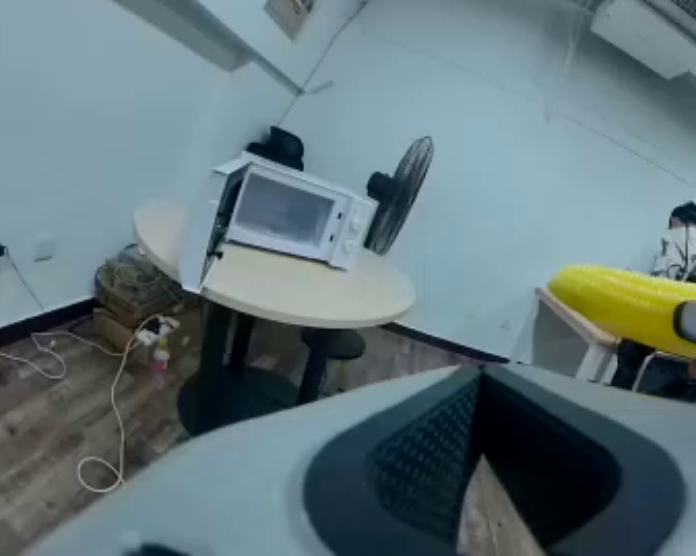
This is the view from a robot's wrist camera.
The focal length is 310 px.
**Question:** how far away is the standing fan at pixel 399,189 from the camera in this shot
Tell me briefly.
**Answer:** The camera is 1.76 m from the standing fan at pixel 399,189.

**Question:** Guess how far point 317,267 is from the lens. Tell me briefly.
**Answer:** It's 1.08 m away.

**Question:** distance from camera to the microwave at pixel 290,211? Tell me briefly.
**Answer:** I'd say 1.14 m.

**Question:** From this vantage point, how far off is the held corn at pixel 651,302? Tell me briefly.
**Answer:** Its depth is about 0.13 m.

